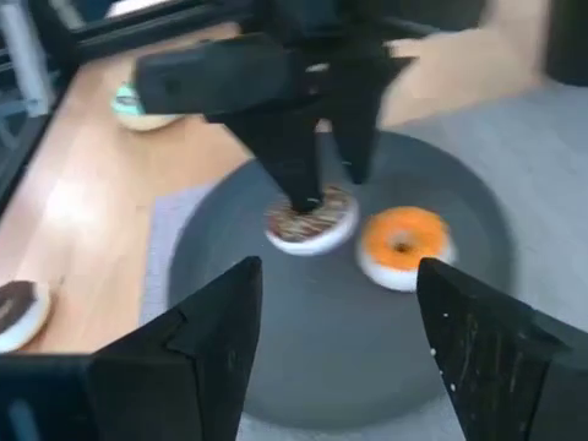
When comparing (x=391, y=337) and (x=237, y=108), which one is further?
(x=391, y=337)

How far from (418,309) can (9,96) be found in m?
0.587

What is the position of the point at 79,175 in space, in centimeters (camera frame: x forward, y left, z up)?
(37.6, 20.1, 4.2)

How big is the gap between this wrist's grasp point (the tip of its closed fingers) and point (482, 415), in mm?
44

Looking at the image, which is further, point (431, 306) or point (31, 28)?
point (31, 28)

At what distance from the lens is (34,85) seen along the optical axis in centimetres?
47.7

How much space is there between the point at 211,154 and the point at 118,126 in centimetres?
13.8

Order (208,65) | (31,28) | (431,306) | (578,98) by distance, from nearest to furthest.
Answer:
1. (431,306)
2. (208,65)
3. (578,98)
4. (31,28)

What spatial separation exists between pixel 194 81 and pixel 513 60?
0.296 metres

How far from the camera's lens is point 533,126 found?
27.2cm

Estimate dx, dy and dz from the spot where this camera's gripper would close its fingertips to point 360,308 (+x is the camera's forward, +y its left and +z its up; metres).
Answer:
(0.108, -0.023, -0.029)

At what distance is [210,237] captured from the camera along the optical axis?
270 mm

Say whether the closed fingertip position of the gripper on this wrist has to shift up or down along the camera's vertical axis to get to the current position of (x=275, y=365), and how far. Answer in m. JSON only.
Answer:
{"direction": "down", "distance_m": 0.057}

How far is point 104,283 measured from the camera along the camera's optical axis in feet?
0.920

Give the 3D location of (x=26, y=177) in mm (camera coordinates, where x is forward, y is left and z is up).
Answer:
(397, 265, 43)

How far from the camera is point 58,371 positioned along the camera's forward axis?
0.035m

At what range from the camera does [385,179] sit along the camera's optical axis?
0.889 feet

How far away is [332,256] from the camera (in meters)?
0.243

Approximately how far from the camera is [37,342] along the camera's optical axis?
263 millimetres

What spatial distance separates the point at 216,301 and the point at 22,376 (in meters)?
0.047

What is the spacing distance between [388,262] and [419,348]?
0.046 meters

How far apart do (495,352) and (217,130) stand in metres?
0.331

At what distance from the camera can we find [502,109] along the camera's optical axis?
290 mm

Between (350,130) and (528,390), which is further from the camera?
(350,130)

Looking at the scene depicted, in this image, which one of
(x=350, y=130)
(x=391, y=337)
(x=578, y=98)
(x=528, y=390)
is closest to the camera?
(x=528, y=390)

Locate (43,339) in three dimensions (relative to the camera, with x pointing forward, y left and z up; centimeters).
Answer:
(26.3, 16.5, -7.9)

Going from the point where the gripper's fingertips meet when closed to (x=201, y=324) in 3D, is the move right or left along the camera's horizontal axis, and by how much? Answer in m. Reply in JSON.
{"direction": "left", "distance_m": 0.030}
